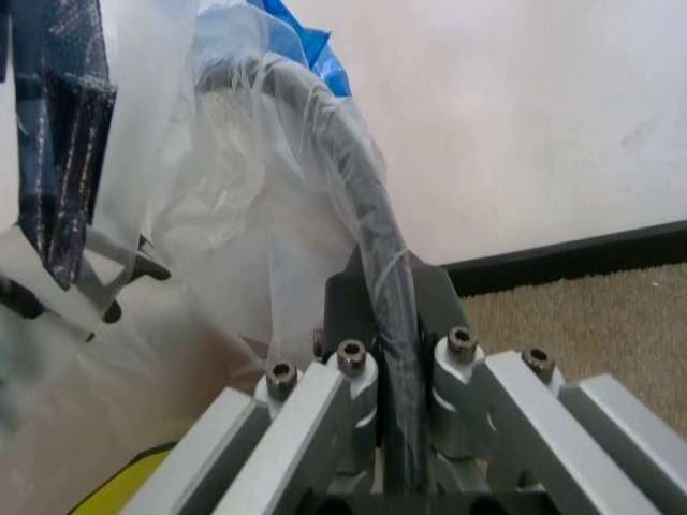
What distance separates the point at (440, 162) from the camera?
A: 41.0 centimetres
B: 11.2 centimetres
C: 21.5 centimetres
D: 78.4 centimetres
A
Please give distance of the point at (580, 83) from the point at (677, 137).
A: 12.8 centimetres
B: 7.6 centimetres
A
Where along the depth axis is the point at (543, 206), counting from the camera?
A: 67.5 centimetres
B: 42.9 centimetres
B
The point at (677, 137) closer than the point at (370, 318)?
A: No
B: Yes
A
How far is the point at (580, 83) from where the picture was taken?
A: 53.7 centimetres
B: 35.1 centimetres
B
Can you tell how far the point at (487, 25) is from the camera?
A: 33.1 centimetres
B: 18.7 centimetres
A
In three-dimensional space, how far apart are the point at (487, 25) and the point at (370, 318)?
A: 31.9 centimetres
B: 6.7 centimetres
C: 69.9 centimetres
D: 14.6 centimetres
A
